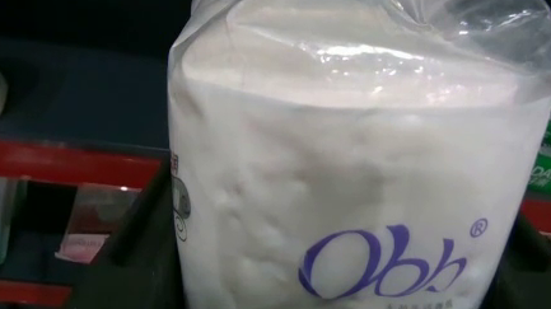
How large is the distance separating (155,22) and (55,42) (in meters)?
0.12

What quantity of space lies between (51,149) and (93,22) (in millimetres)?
160

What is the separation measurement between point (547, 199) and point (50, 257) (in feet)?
2.39

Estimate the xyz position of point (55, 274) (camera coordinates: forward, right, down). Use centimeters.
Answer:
(69.6, -36.7, 20.0)

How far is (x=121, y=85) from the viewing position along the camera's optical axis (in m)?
0.44

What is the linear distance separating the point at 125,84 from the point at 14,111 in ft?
0.35

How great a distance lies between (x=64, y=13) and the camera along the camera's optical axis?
0.46 metres

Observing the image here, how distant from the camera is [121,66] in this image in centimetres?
45.7

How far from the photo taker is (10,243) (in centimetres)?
70.6

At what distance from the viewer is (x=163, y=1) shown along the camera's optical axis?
465 mm

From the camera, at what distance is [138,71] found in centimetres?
45.4

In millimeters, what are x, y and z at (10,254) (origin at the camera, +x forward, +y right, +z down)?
(697, -442, 168)

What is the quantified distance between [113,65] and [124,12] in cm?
6.0

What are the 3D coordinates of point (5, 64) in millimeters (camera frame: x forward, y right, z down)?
(442, -285, -96)

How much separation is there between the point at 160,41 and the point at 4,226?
0.45 metres

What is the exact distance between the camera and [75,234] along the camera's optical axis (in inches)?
28.43

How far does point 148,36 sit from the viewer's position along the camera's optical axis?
47.2cm

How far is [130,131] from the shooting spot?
0.41 meters

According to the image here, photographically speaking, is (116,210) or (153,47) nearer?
(153,47)
